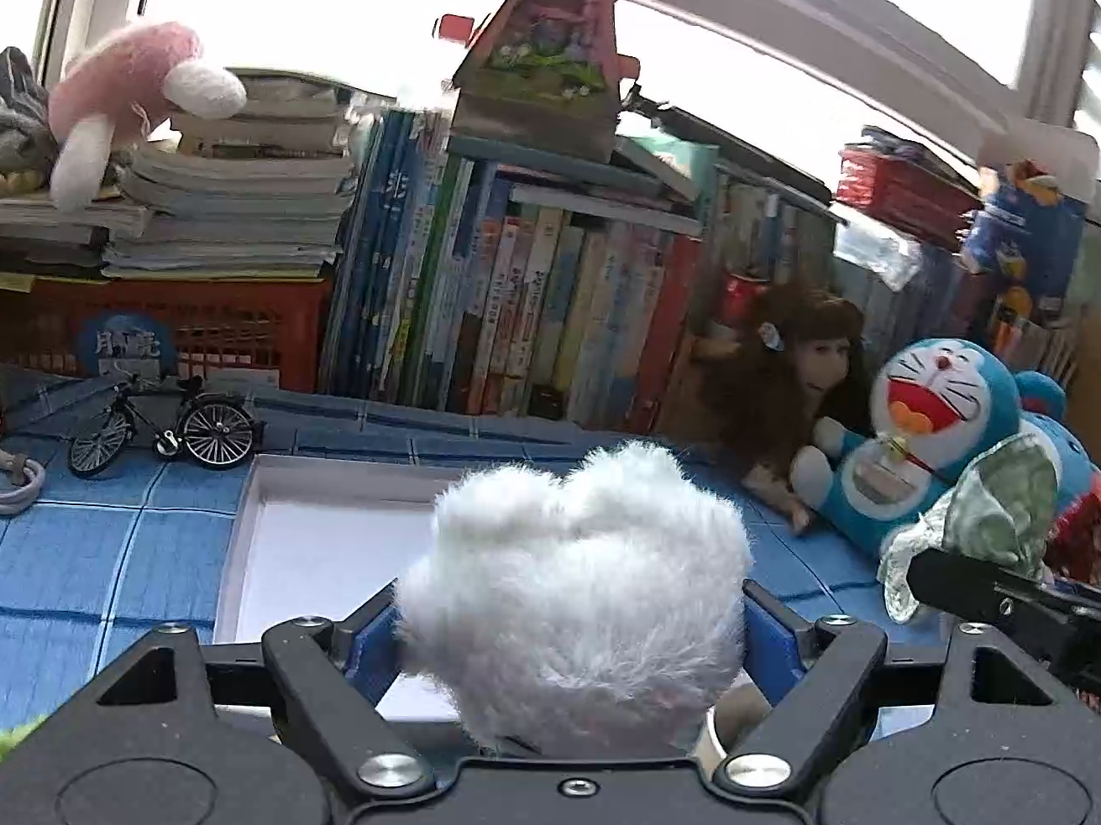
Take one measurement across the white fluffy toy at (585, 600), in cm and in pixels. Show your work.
Physical size ≈ 7.5 cm
Opposite edges: (397, 600), (742, 600)
Apparent size = 742 - 397 = 345 px
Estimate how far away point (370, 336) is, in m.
0.557
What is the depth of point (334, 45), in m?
0.588
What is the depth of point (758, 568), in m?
0.528
